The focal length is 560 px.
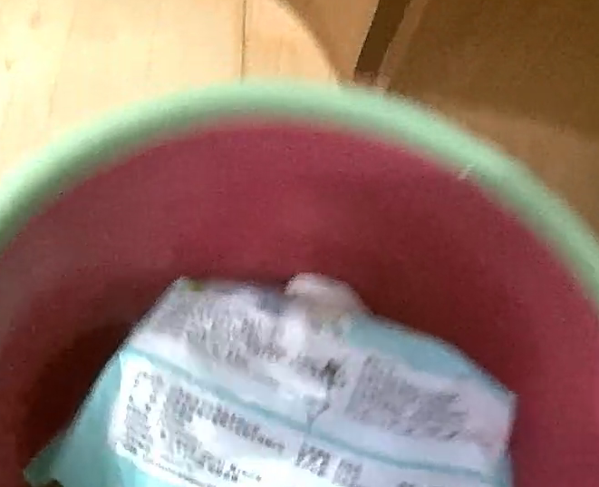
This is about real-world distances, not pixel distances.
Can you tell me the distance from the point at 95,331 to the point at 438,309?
0.15 m

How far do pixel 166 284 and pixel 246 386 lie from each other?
5.8 centimetres

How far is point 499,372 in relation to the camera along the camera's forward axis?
22.9 cm

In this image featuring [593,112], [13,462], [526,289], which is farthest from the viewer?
[593,112]

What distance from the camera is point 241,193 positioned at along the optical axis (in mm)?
204

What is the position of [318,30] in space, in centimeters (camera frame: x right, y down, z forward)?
(1.9, -20.1, 48.8)

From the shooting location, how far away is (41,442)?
194 millimetres

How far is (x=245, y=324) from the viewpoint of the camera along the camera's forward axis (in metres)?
0.23

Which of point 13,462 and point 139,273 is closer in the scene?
point 13,462

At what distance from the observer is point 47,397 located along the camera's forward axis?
192 mm

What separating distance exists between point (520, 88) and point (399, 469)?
25.0cm

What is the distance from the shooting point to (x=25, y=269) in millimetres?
152

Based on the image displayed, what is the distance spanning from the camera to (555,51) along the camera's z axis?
0.29 m

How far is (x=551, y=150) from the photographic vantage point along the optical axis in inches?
13.63

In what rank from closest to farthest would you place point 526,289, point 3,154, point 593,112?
point 526,289, point 593,112, point 3,154

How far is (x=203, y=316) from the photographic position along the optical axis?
0.736 ft

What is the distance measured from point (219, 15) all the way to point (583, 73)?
33.9 cm

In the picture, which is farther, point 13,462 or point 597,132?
point 597,132

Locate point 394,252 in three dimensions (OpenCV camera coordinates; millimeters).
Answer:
(40, 3, 233)

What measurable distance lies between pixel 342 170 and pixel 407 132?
29mm

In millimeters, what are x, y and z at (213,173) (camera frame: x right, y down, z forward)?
(-29, -25, 189)

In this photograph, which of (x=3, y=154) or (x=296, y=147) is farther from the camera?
(x=3, y=154)

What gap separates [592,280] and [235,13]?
1.463 ft
